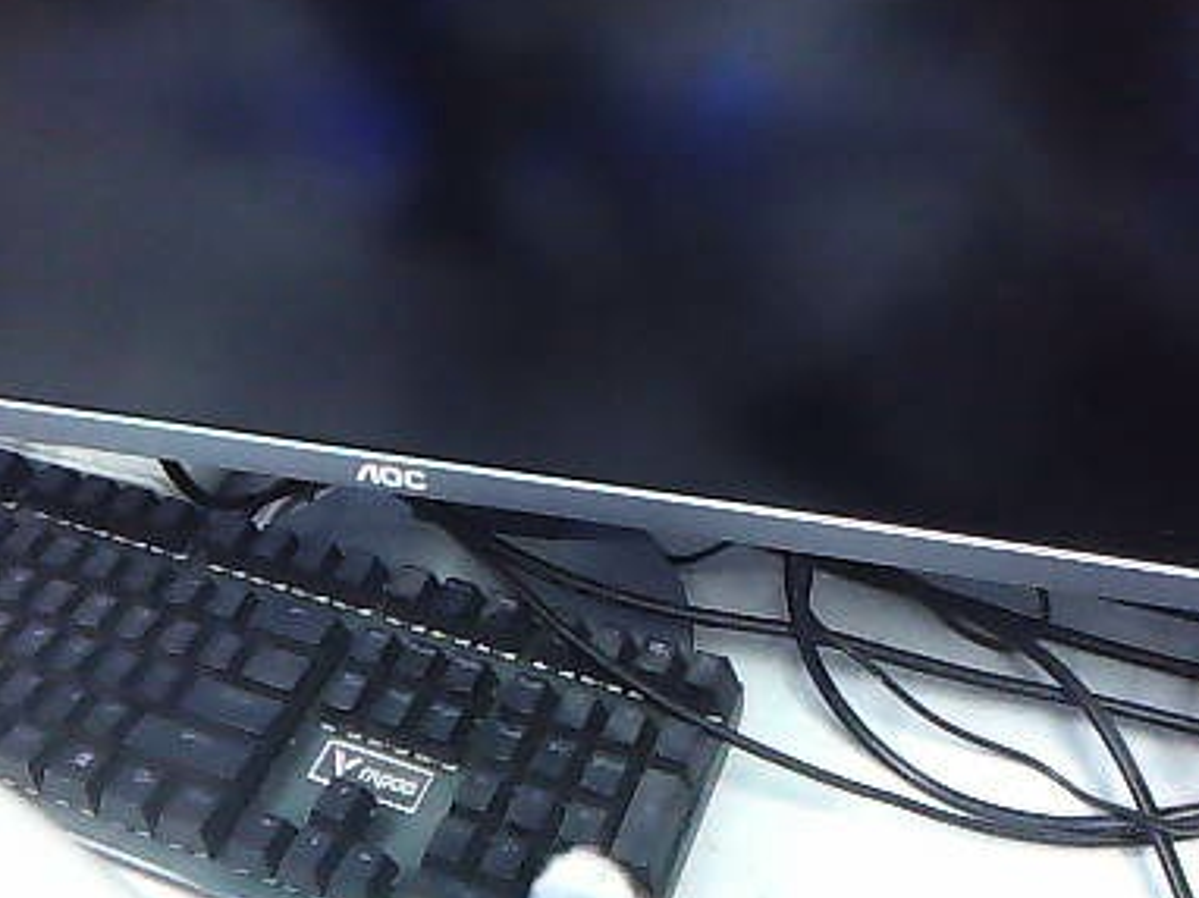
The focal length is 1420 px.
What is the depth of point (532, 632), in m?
0.530
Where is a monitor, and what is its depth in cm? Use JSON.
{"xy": [921, 98], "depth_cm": 36.1}
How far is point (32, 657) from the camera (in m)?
0.538
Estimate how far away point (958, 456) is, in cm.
42.2
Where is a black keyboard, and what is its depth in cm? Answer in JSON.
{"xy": [321, 733], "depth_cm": 51.1}
